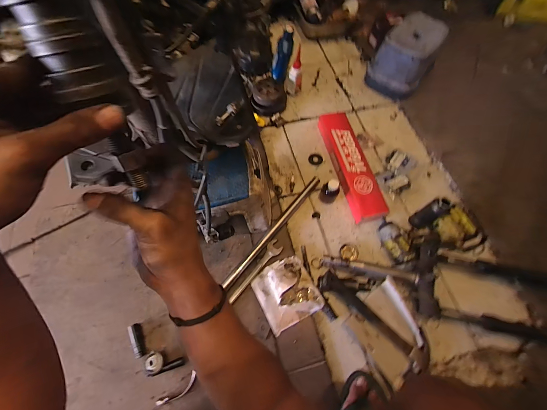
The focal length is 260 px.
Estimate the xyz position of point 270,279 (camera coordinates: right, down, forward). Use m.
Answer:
(-0.007, 0.199, 0.697)

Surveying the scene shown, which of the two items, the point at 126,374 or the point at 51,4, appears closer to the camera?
the point at 51,4

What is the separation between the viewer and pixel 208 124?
0.536 meters

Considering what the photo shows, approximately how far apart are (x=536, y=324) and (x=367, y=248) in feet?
1.561

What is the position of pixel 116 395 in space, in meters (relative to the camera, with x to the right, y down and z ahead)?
(-0.366, 0.444, 0.610)

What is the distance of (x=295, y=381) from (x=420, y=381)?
29.6cm

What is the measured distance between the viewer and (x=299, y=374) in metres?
0.633

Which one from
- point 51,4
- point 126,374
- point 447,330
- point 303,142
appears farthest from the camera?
point 303,142

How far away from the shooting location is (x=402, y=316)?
2.242ft

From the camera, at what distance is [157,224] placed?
0.694 feet

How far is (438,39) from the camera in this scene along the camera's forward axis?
94.4cm

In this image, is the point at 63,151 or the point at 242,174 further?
the point at 242,174

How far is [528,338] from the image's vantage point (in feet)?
2.108

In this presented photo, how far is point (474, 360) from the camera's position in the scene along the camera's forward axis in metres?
0.659

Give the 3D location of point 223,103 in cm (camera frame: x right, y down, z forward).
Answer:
(-10.8, -21.9, 55.9)

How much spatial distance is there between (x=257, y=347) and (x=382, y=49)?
3.530ft

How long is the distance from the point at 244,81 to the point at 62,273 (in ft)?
2.851

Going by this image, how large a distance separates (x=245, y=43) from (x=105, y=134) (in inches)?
42.41

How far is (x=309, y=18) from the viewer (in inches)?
45.44

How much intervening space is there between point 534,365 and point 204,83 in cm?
104.7

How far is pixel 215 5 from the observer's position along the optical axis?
1.292 feet

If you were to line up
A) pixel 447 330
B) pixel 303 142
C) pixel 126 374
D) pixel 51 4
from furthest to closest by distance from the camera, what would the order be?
1. pixel 303 142
2. pixel 447 330
3. pixel 126 374
4. pixel 51 4
